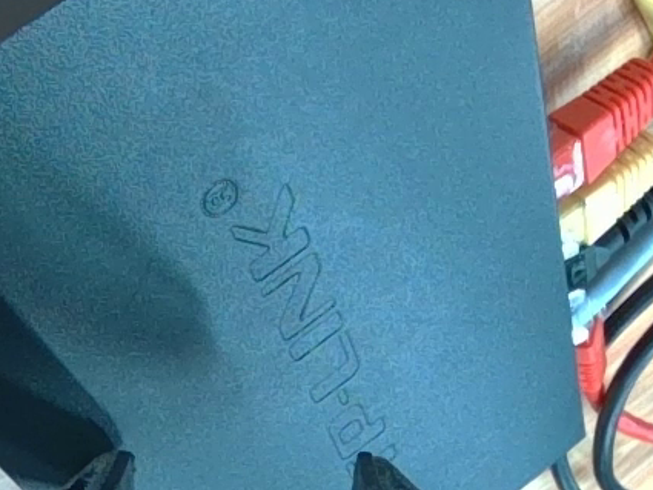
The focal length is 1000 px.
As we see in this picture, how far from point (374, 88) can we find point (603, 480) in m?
0.181

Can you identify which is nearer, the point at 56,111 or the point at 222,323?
the point at 56,111

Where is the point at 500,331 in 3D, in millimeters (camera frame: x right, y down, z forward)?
(32, 17, 191)

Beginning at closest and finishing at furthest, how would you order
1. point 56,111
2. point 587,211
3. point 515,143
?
point 56,111, point 515,143, point 587,211

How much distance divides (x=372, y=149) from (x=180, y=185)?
31mm

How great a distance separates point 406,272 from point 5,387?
69 millimetres

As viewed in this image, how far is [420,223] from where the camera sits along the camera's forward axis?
0.161 metres

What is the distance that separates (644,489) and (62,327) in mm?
272

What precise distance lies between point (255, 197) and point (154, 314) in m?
0.021

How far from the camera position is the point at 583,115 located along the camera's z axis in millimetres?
191

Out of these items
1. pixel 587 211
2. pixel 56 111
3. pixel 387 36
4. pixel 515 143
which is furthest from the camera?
pixel 587 211

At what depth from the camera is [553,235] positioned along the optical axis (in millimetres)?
185

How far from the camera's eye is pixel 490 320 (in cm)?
18.7

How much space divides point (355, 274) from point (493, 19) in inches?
1.67

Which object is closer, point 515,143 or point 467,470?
point 515,143

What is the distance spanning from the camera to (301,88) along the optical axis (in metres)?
0.134

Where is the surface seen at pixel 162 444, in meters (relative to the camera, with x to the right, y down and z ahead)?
(-0.026, 0.031, 0.151)

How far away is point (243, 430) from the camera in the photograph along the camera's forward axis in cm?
16.1

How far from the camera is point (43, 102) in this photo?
0.112 meters

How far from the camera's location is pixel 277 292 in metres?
0.150

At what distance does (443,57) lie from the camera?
147 mm

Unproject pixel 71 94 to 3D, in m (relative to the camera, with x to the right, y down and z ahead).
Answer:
(-0.029, -0.017, 0.114)

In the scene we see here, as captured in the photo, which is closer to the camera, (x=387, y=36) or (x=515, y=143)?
(x=387, y=36)
